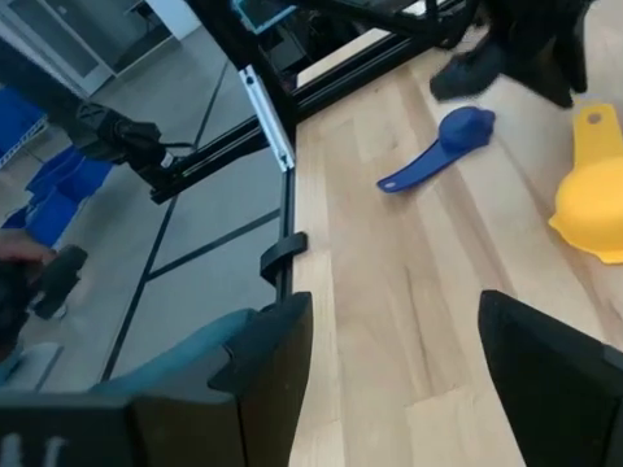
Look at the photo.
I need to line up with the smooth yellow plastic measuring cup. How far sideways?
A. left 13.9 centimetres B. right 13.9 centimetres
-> B
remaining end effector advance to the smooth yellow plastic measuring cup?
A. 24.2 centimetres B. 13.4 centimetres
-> B
